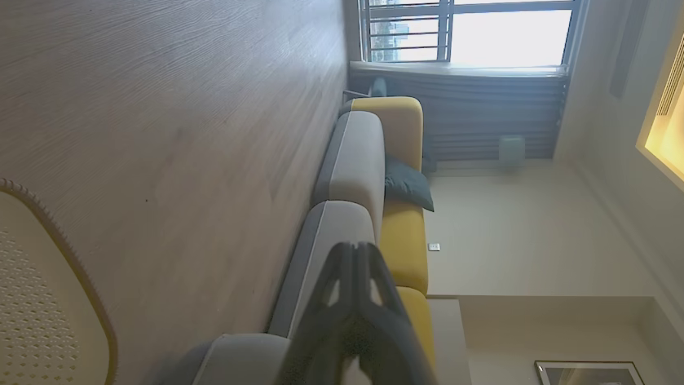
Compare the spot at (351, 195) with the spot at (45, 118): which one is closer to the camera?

spot at (45, 118)

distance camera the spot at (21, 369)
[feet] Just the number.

1.6

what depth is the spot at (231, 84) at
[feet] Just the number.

4.0

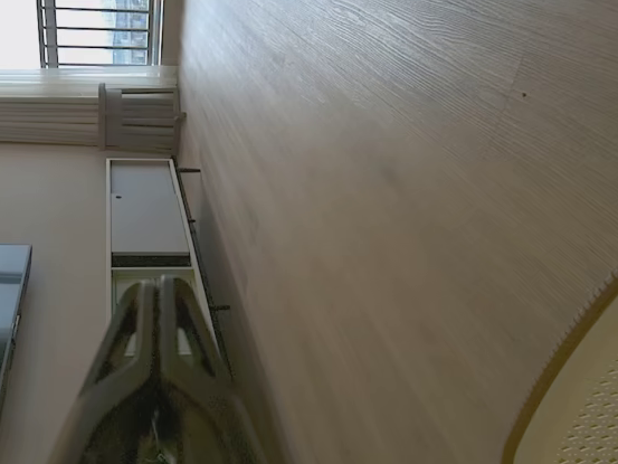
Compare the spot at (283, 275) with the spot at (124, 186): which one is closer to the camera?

spot at (283, 275)

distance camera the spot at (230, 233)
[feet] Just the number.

7.6

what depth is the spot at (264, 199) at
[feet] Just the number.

6.0

